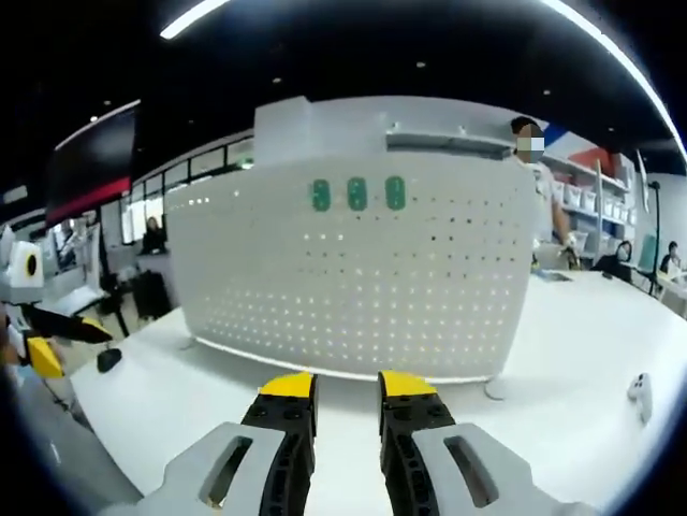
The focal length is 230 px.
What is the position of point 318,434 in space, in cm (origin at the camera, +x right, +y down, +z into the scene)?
(-4.2, 24.0, 25.7)

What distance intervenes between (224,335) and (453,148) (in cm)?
275.8

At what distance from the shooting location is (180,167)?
3.53 metres

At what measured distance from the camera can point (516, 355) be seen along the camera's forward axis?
37.3 centimetres

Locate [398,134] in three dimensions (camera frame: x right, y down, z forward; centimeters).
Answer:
(50.0, -127.6, 191.6)

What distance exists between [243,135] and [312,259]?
3.97m

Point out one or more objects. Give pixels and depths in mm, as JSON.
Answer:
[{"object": "pegboard", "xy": [354, 269], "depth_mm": 329}]

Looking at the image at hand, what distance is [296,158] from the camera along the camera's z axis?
2551mm

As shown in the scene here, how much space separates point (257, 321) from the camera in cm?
39.8

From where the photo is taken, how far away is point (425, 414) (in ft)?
0.20

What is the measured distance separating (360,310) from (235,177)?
0.991 ft

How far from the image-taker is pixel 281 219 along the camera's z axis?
334 mm

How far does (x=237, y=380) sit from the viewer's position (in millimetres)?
359

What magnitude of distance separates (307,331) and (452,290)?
245mm

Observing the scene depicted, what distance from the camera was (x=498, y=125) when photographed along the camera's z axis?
203.3cm

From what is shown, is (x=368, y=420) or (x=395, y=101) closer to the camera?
(x=368, y=420)

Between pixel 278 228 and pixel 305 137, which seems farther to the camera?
pixel 305 137

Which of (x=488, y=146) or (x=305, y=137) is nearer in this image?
(x=488, y=146)
